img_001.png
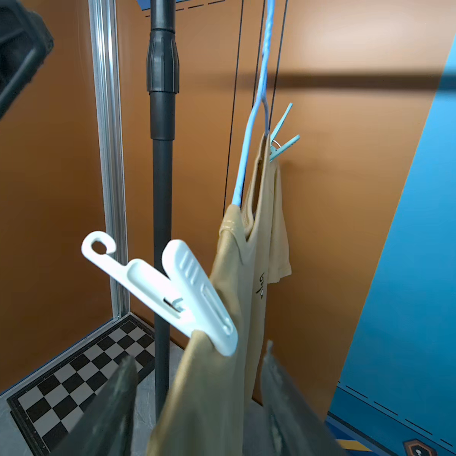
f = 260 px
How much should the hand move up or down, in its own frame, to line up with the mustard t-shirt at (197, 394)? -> Offset is 0.005 meters down.
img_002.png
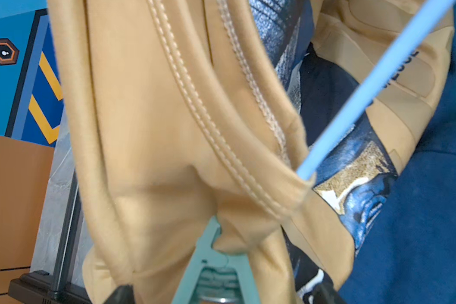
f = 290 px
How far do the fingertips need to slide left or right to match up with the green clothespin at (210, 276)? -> 0.005 meters left.
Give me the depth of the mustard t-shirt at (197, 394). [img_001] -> About 0.092 meters.
